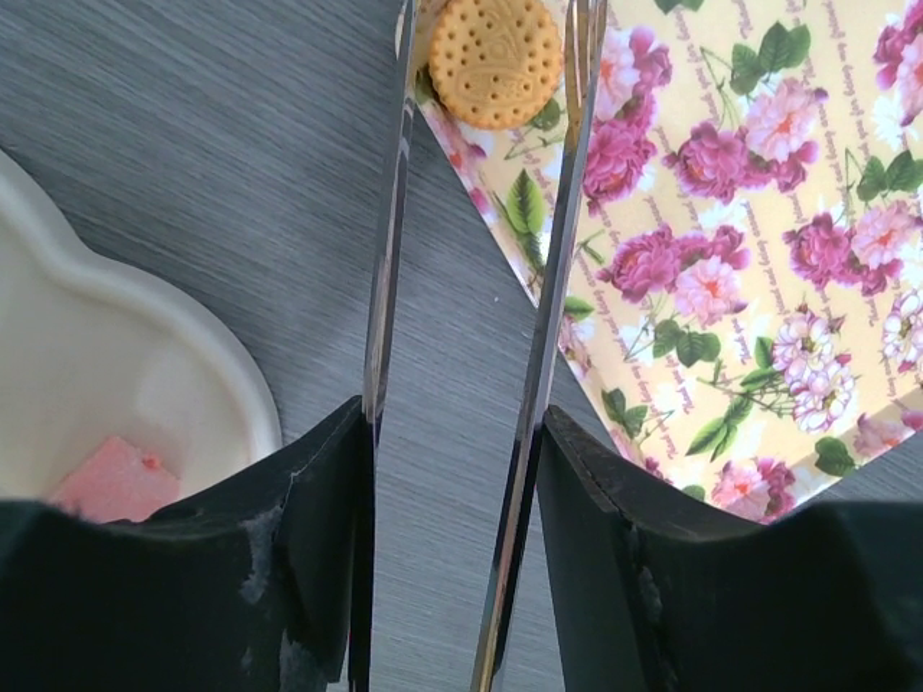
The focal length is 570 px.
<question>If one sentence says the floral tray at (742,339) is not left of centre and another says the floral tray at (742,339) is not right of centre, which sentence is correct, the second or the first?</question>
<answer>the first</answer>
<question>If this photo were rotated 360 degrees, which side would the floral tray at (742,339) be on, right or left?</question>
<answer>right</answer>
